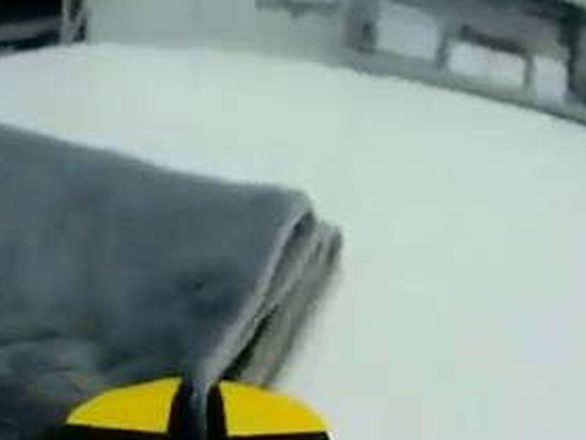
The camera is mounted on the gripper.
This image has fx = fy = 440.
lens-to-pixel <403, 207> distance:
33 cm.
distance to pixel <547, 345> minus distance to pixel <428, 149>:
-29 cm.
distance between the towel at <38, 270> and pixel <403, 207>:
26 cm.
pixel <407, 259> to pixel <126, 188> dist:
17 cm.
